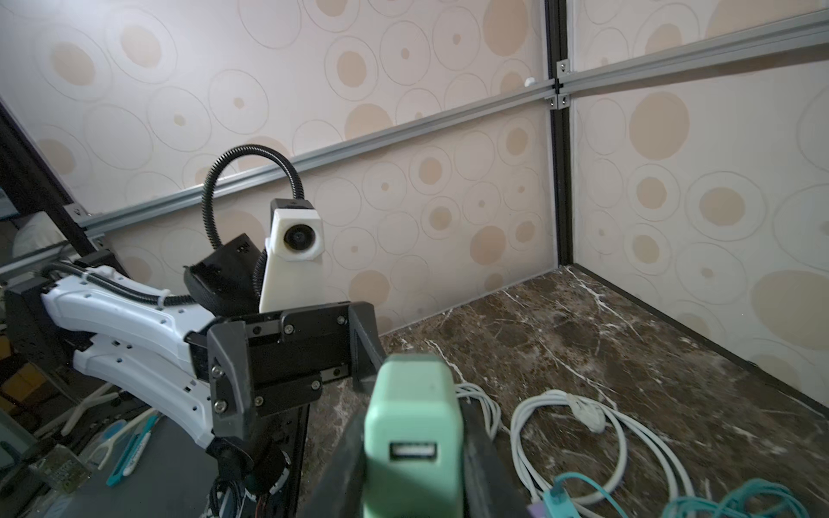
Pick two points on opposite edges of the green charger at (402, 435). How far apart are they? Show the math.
Actual size ≈ 2.5 cm
Edge pixels: (364, 435), (463, 435)
Size in pixels = 463 − 364 = 99 px
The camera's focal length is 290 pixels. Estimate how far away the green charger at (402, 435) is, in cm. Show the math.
Distance = focal length × actual size ÷ size in pixels = 290 × 2.5 ÷ 99 = 7.3 cm
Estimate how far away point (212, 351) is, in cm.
18.1
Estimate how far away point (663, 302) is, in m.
0.586
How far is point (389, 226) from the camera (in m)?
0.705
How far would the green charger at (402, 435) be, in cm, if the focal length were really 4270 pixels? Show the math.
Distance = focal length × actual size ÷ size in pixels = 4270 × 2.5 ÷ 99 = 107.8 cm
